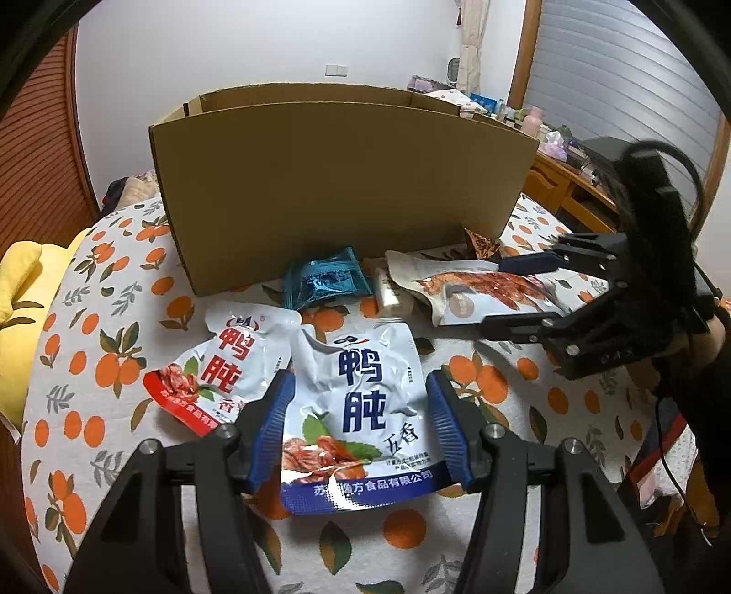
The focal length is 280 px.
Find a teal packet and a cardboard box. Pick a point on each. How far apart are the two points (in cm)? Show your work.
Teal packet: at (333, 277), depth ≈ 18.0 cm
Cardboard box: at (270, 176), depth ≈ 13.6 cm
Offset in the image plane ≈ 6.2 cm
Depth offset = 18.0 - 13.6 = 4.4 cm
Straight-line distance = √(offset in the image plane² + depth offset²) = √(6.2² + 4.4²) = 7.6 cm
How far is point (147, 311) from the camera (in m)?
0.16
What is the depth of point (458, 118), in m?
0.15
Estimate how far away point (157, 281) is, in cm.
18.1
